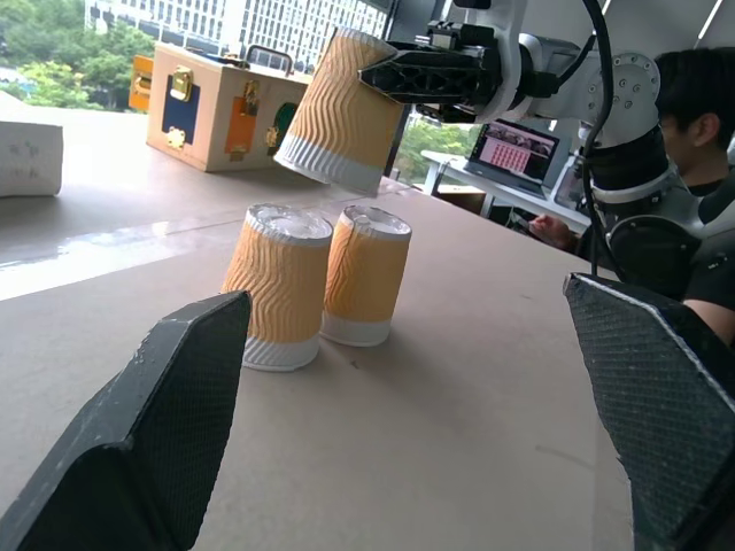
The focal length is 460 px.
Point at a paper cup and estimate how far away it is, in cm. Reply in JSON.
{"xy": [281, 253], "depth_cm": 25.3}
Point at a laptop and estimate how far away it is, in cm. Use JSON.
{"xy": [521, 157], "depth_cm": 162.5}
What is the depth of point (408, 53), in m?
0.29
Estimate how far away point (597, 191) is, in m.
0.39
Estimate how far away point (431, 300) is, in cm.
43.2
